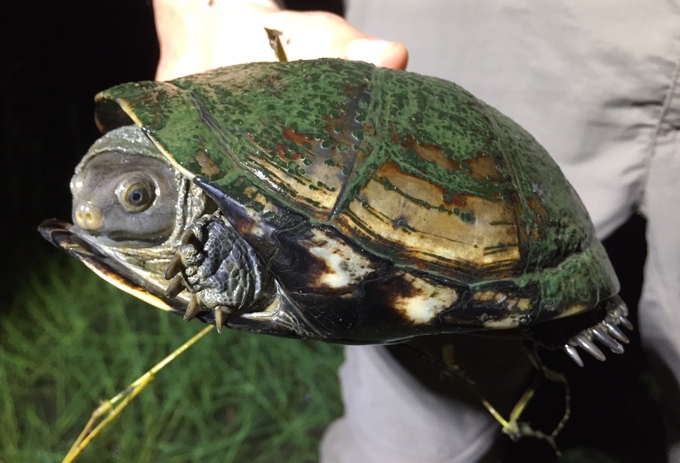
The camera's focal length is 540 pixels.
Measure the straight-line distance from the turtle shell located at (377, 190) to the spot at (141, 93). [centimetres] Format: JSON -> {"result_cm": 8}
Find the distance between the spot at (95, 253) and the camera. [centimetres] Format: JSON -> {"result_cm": 20}
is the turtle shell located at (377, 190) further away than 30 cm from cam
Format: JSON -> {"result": false}
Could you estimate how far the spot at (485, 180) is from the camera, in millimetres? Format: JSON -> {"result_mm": 175}
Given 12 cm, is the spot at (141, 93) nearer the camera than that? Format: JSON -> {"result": false}
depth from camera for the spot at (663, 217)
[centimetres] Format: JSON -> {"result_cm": 23}
